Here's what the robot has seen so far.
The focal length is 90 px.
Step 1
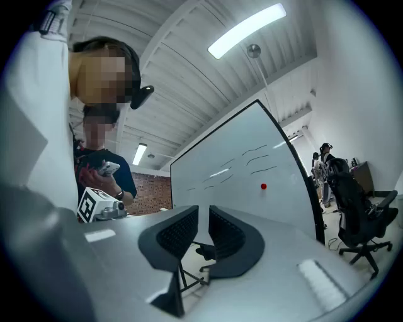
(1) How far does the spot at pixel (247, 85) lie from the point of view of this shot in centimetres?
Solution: Around 142.6 centimetres.
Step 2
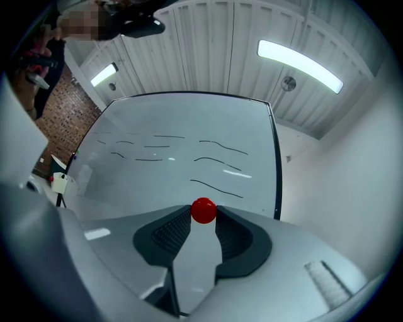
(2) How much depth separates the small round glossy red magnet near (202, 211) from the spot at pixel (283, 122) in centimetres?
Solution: Estimated 126.9 centimetres.
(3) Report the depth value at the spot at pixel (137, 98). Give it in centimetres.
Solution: It's 49.3 centimetres away.
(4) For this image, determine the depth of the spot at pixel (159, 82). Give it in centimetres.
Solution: It's roughly 145.0 centimetres from the lens.
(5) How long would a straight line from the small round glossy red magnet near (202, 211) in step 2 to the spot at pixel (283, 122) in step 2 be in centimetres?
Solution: My estimate is 207.7 centimetres.
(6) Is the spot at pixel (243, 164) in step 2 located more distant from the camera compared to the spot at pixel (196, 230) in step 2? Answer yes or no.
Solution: Yes.
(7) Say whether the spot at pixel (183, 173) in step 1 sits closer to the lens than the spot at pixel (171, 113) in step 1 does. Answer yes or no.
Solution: Yes.
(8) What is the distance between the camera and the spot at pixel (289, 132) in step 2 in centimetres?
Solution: It's roughly 138.5 centimetres from the lens.
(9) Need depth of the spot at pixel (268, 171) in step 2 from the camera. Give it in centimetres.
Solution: It's 22.7 centimetres away.
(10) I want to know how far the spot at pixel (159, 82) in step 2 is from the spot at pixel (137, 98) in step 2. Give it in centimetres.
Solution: Estimated: 151.0 centimetres.
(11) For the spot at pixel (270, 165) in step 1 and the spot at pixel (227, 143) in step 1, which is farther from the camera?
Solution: My answer is the spot at pixel (227, 143) in step 1.
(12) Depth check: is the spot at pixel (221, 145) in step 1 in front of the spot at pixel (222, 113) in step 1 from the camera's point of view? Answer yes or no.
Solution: Yes.
